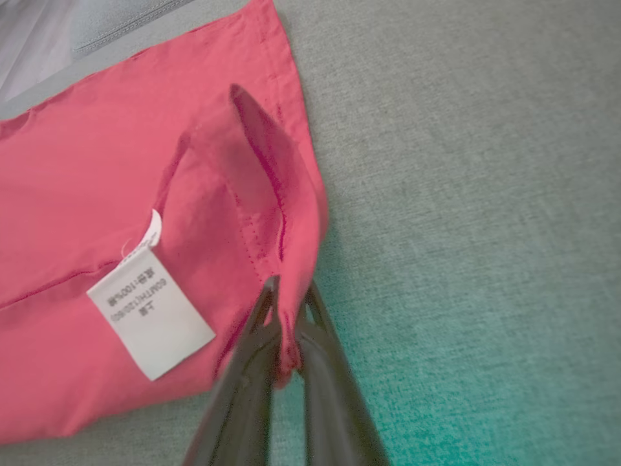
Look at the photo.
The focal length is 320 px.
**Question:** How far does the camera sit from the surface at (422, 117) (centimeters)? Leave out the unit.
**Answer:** 14.8

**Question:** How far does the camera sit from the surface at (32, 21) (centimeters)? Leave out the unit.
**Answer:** 179.6

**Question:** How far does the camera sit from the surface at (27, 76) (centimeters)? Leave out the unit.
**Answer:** 137.1

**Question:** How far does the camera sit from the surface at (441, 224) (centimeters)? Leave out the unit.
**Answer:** 12.3

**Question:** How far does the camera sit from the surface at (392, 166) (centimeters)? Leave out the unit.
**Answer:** 13.9

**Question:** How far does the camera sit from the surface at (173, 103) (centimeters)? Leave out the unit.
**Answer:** 18.9

